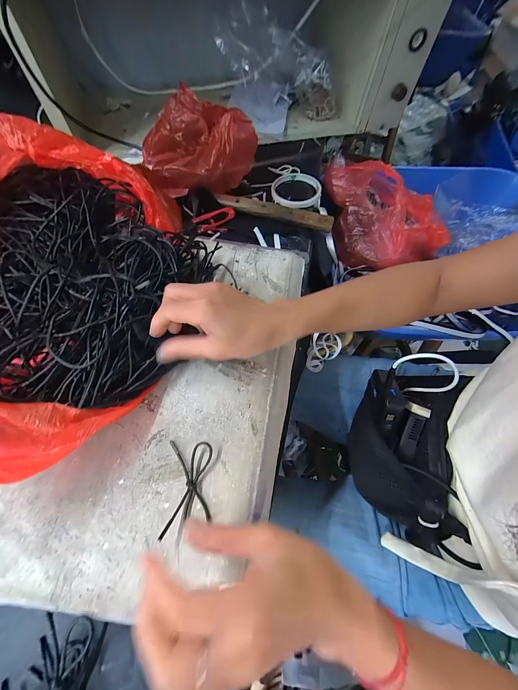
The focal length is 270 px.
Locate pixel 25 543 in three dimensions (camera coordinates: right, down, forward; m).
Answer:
(-0.189, 0.161, 0.218)

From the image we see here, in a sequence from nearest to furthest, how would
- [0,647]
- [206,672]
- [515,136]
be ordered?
[206,672]
[0,647]
[515,136]

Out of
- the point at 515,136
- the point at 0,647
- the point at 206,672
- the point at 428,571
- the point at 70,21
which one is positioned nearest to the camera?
the point at 206,672

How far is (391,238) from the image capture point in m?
0.567

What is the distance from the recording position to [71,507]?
0.762 feet

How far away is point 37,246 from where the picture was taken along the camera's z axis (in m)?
0.317

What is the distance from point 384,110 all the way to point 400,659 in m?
0.798

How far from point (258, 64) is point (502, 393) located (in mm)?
667

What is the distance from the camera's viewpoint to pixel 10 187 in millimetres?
365

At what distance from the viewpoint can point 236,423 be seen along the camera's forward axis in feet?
0.888

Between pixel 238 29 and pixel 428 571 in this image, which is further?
pixel 238 29

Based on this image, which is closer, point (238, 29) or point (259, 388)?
point (259, 388)

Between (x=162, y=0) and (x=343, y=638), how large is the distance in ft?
2.740

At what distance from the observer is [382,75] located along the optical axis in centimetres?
48.3

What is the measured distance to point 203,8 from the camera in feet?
1.445

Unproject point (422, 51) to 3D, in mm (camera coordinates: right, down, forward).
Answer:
(285, -511, 470)

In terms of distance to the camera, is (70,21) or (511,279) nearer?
(511,279)

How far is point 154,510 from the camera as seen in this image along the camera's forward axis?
23.4 cm

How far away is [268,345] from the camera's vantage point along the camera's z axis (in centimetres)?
25.0

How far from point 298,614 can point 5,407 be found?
0.792ft

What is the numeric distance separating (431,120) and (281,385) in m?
2.535

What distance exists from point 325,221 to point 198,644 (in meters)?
0.468

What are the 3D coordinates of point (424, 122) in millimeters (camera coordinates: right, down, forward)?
(1138, -1531, 1857)
